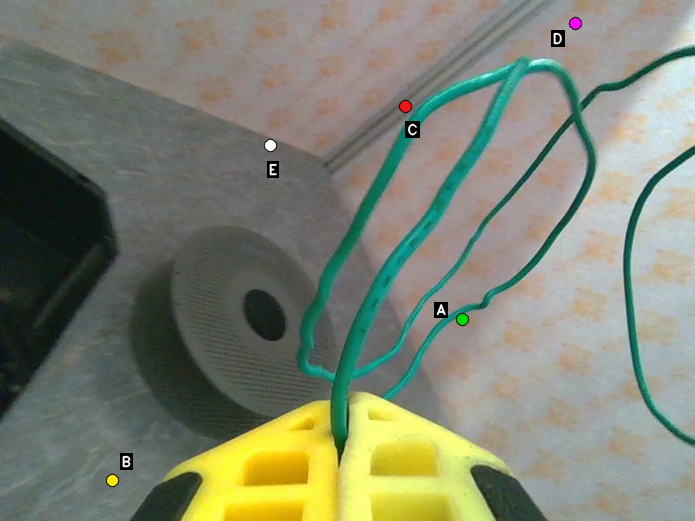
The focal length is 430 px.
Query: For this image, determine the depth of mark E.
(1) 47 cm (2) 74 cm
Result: (2)
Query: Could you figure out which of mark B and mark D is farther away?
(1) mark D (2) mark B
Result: (1)
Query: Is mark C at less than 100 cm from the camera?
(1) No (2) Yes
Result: (2)
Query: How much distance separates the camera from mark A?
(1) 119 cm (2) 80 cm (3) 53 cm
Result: (2)
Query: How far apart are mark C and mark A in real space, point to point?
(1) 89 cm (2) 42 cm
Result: (2)
